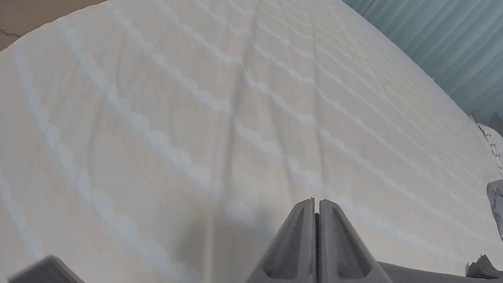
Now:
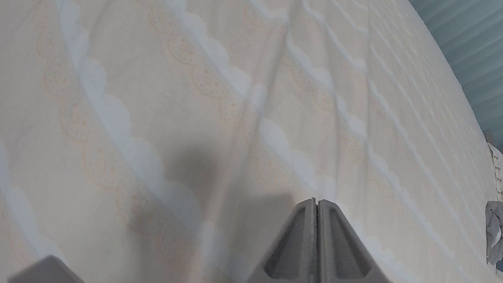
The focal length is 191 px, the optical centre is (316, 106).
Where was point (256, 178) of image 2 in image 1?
[233, 247]
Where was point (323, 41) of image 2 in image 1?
[269, 112]
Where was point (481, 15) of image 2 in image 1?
[435, 7]
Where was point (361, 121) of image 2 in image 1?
[316, 173]
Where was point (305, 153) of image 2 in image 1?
[267, 218]
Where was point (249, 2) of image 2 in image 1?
[198, 101]
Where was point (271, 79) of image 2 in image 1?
[228, 168]
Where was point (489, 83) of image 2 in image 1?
[462, 67]
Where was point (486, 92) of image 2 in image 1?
[461, 77]
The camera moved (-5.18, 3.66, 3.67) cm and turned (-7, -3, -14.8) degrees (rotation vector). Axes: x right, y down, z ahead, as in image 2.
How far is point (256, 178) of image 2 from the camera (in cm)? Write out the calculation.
Match in image 1: (233, 247)
Lens distortion: too large to triangulate
Depth ≈ 11.0 cm
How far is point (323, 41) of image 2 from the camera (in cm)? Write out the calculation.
Match in image 1: (269, 112)
Lens distortion: small
Without the rotation = (269, 112) rotated by (7, 3, 14.8) degrees = (282, 78)
Disparity in x = 282 - 323 = -41 px
Pixels from centre = 282 - 316 = -34 px
Depth = (focal length × move right - pixels from centre × move ahead) / disparity = (191 × (-5.18) - (-34) × 3.67) / (-41) = (-989.38 - (-124.78)) / (-41) = -864.6 / (-41) = 21.1 cm
